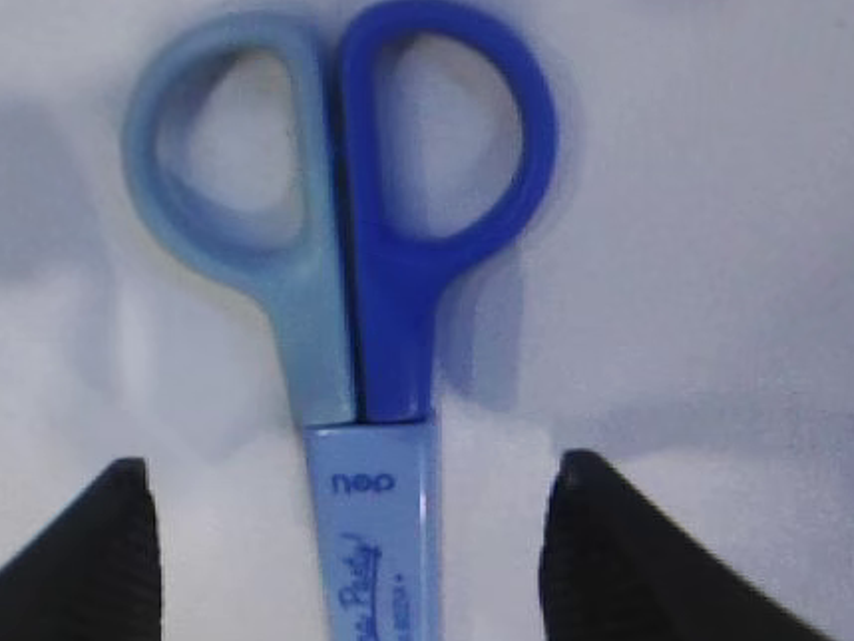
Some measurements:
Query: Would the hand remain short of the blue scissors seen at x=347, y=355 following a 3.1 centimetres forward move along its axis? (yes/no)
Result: no
